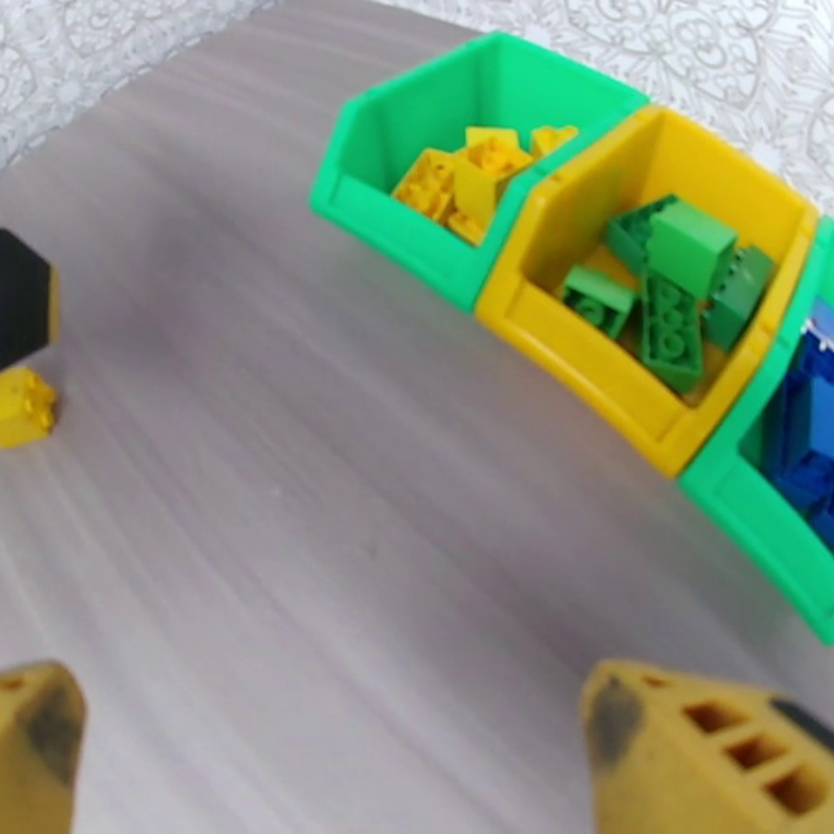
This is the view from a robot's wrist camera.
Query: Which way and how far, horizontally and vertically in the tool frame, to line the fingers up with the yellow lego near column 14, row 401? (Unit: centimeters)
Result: It's 18.3 cm left and 3.4 cm down.
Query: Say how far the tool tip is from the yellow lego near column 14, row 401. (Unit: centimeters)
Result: 27.0 cm in a straight line.
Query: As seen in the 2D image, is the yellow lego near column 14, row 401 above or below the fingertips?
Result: In the 2D image, the yellow lego near column 14, row 401 is above the fingertips.
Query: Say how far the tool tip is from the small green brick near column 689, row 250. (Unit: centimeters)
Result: 25.5 cm in a straight line.
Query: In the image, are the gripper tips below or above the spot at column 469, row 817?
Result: The gripper tips appear above the spot at column 469, row 817 in the image.
